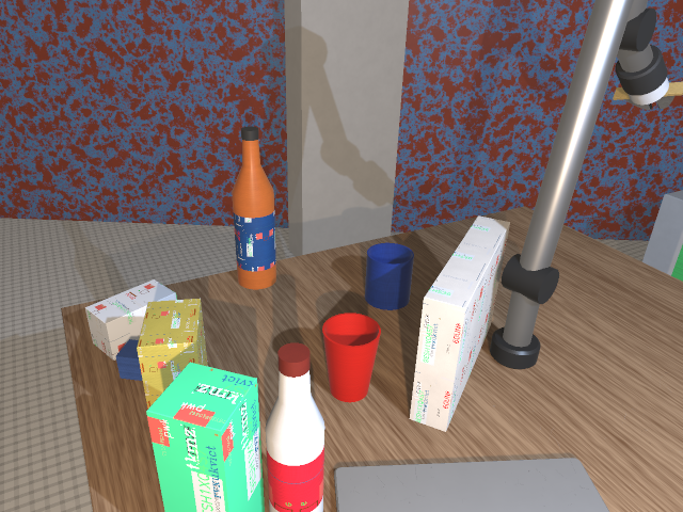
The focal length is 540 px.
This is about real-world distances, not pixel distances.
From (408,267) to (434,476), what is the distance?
39.6cm

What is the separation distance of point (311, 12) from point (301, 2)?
6.0 centimetres

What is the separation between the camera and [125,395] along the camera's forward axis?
77.8 cm

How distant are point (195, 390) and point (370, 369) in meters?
0.318

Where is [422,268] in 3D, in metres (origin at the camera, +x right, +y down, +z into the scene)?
(0.169, 0.026, 1.136)

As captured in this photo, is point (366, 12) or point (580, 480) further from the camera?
point (366, 12)

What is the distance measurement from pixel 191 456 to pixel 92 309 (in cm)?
44.8

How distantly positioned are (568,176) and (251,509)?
1.879ft

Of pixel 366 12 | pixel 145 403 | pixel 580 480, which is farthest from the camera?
pixel 366 12

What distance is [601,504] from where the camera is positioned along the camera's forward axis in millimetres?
626

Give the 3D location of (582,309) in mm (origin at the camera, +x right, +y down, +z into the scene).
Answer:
(449, 100, 1012)

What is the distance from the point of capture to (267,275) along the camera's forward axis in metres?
1.038

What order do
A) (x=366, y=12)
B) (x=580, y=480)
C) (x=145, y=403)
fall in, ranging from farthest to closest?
(x=366, y=12), (x=145, y=403), (x=580, y=480)

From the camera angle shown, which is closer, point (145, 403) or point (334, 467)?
point (334, 467)

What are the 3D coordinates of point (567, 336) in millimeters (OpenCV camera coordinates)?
(389, 139, 935)

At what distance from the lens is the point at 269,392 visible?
2.599 ft

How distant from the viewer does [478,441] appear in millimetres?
721

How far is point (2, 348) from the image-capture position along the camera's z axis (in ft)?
7.414

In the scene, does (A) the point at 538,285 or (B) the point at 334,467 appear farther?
(A) the point at 538,285

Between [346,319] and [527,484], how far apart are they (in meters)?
0.314

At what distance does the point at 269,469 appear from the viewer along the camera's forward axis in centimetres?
55.8

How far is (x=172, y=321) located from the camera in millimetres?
664

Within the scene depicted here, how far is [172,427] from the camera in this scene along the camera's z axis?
0.475 meters
